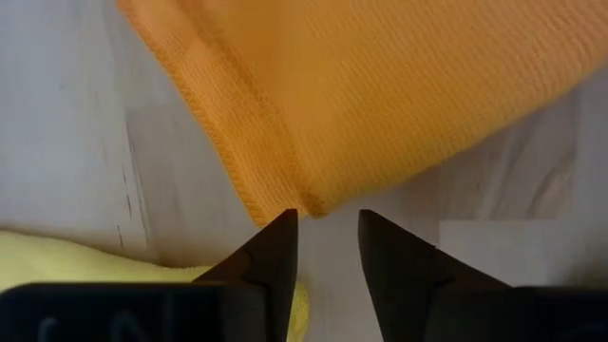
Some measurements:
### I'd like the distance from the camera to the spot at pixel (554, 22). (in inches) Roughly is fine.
roughly 3in

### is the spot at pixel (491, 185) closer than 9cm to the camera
no

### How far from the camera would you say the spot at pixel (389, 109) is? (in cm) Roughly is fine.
roughly 10cm

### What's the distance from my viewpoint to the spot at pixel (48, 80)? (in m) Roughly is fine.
roughly 0.14m

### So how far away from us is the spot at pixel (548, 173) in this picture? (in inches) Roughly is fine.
roughly 4in

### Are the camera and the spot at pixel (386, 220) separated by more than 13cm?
no

